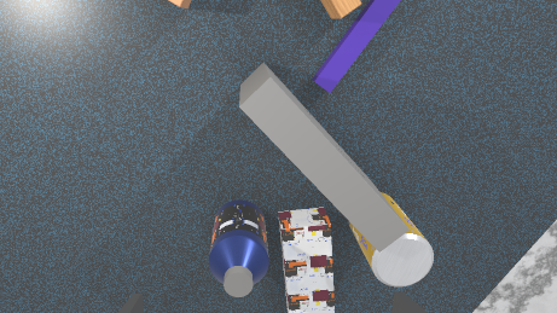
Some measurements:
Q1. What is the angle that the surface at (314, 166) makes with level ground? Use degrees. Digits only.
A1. 0

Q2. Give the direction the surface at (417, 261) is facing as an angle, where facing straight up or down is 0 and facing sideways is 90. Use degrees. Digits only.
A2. 0

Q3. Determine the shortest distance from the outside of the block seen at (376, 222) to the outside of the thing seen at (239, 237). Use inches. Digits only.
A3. 3.7

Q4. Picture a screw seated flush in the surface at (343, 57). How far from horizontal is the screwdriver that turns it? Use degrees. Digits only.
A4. 89

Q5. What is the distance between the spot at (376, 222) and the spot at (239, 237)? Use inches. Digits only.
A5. 5.7

